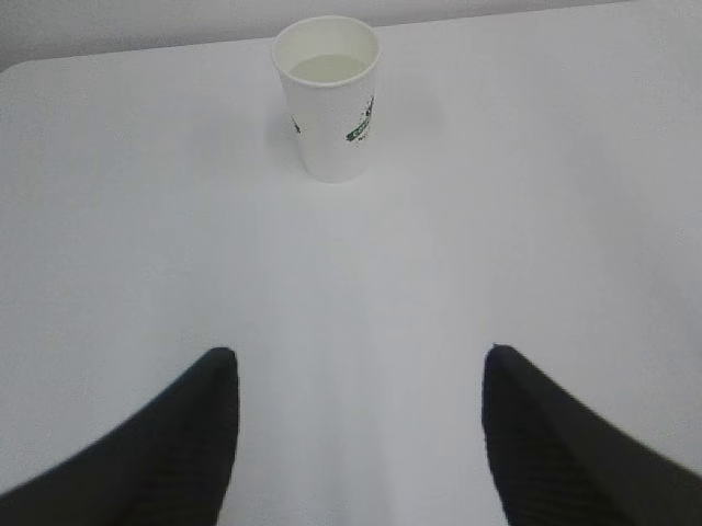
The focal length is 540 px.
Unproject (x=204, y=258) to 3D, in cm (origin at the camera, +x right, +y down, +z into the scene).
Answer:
(-11.6, 1.0, 43.0)

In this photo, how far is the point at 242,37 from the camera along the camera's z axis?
64.9cm

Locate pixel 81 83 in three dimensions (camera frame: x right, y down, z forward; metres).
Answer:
(-0.285, -0.171, 0.577)

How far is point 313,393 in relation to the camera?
0.357m

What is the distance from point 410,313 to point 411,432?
8.6cm

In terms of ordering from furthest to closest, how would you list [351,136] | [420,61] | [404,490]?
[420,61] > [351,136] > [404,490]

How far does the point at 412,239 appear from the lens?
0.436 m

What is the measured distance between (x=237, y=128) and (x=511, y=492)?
1.559ft

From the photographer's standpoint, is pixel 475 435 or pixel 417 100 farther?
pixel 417 100

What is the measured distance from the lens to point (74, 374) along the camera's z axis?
372 mm

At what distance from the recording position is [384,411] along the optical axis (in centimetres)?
34.8

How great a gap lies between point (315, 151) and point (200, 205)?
11.0cm

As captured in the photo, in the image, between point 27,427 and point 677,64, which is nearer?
point 27,427

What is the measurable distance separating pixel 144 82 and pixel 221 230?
0.766 ft

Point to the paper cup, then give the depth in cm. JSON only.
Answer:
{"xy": [327, 96], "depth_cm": 39.3}

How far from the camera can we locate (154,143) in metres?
0.515

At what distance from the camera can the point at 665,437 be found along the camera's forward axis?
33.2 cm

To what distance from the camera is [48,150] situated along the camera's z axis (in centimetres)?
51.4
